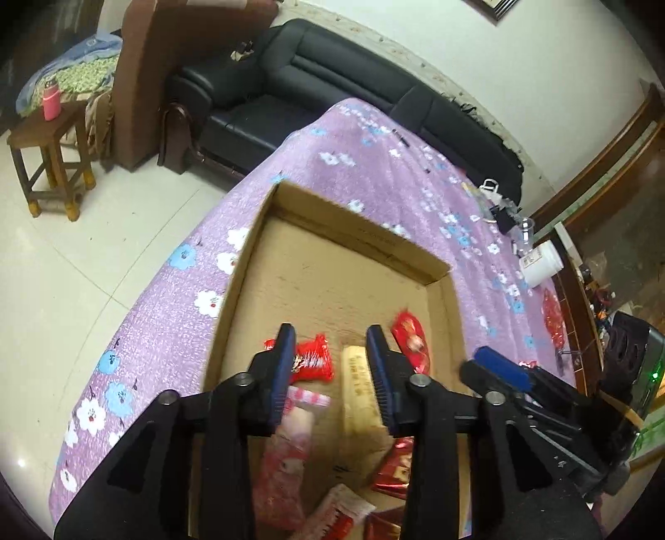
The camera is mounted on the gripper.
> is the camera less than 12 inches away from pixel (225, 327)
Yes
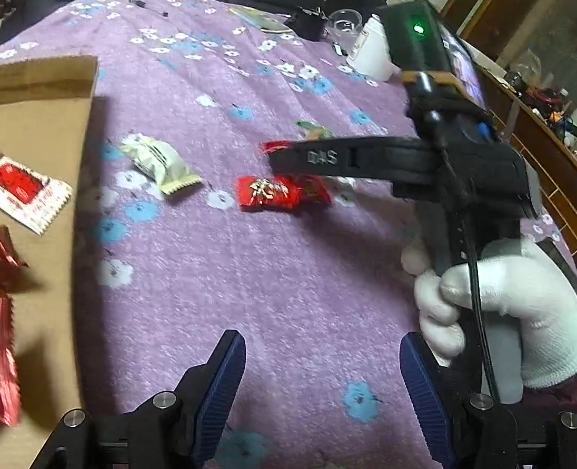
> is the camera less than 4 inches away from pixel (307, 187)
No
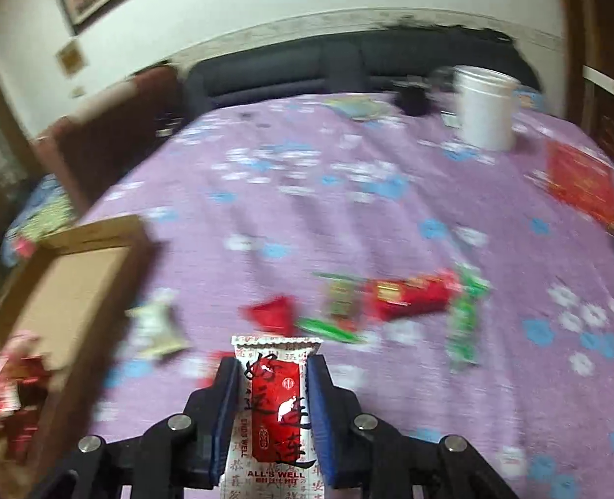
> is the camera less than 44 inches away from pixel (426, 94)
Yes
